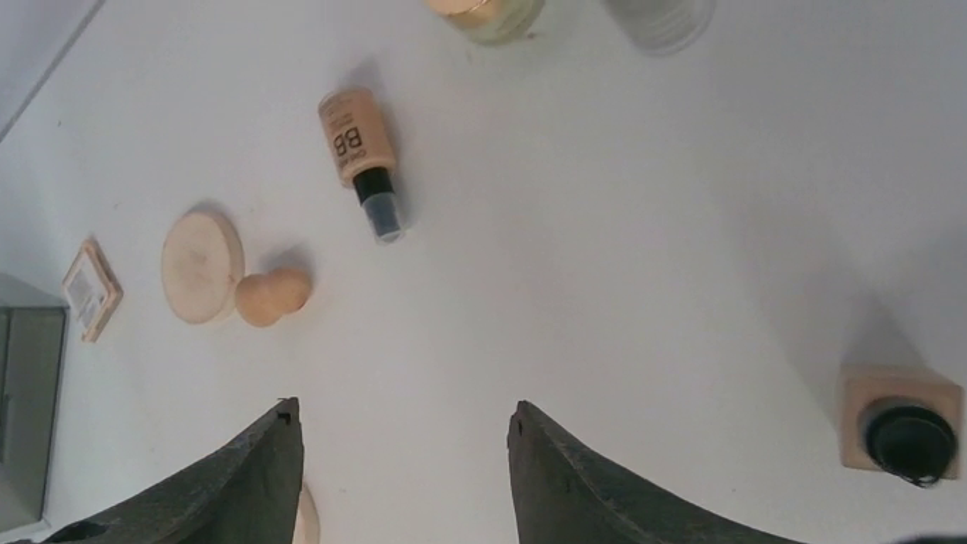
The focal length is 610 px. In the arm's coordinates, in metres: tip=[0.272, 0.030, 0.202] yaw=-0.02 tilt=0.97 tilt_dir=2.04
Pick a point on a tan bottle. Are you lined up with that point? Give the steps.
Tan bottle: pixel (350, 114)
Where the gripper would land, going straight down: (624, 348)
Gap right in the picture ~ -0.156 m
Gap up in the picture ~ 0.136 m
Picture right, in the arm's axes = (cos(yaw), sin(yaw)) = (cos(-0.02), sin(-0.02)) = (1.000, -0.020)
Picture up, in the arm's axes = (-sin(yaw), cos(yaw)) = (0.020, 1.000)
Move = gap right * picture right + gap up * picture up = -0.156 * (1.000, -0.020) + 0.136 * (0.020, 1.000) = (-0.153, 0.139) m
Goal = tip + move = (0.272, 0.030) + (-0.153, 0.139) = (0.119, 0.169) m
Distance to move = sqrt((-0.153)**2 + 0.139**2) = 0.207 m
Lined up (within 0.02 m)? 0.207 >= 0.02, so no
